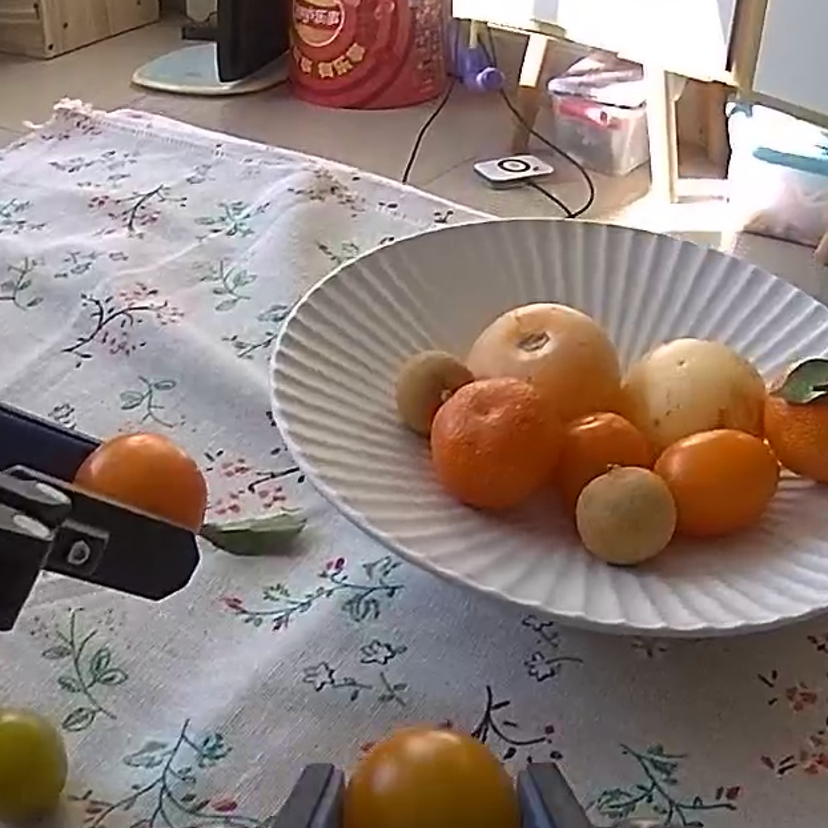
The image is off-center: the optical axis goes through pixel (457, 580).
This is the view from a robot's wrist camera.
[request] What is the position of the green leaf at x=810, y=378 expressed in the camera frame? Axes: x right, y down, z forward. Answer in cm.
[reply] (11.3, -5.3, 27.5)
